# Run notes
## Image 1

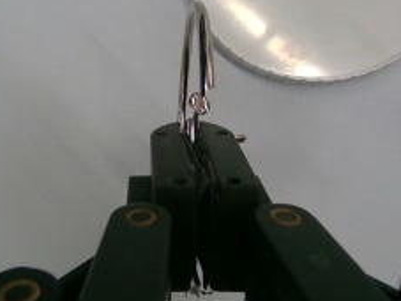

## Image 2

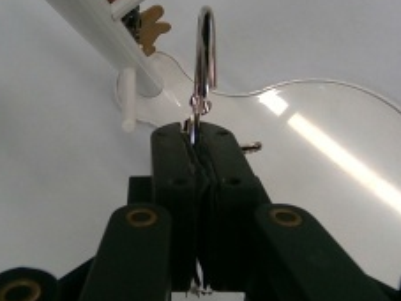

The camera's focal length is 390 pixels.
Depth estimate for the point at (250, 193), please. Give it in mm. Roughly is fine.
Approximately 84 mm.

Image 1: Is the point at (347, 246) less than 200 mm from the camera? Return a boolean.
False

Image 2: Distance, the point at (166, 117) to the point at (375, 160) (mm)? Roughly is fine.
Approximately 152 mm.

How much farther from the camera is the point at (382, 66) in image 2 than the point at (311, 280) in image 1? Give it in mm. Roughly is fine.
233 mm.

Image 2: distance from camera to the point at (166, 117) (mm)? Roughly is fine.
Approximately 297 mm.

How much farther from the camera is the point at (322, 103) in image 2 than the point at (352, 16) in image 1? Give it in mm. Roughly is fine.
44 mm.

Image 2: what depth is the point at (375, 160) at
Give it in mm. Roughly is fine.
Approximately 286 mm.

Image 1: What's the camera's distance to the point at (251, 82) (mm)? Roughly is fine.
Approximately 263 mm.

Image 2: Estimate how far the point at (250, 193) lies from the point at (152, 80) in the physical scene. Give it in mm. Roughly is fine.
Approximately 199 mm.

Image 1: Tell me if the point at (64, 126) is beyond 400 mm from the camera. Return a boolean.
False

